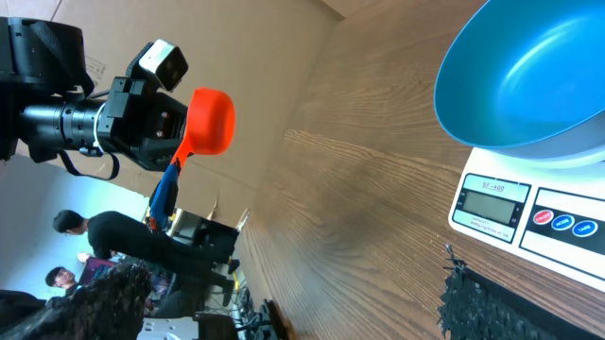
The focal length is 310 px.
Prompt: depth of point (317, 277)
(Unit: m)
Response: 0.530 m.

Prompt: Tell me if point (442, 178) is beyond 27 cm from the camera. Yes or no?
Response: Yes.

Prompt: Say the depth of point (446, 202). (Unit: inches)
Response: 14.3 in.

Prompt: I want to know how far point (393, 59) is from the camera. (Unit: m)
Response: 0.588 m.

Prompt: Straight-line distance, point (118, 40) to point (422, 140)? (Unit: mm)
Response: 790 mm.

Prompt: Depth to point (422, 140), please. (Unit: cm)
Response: 43.8 cm.

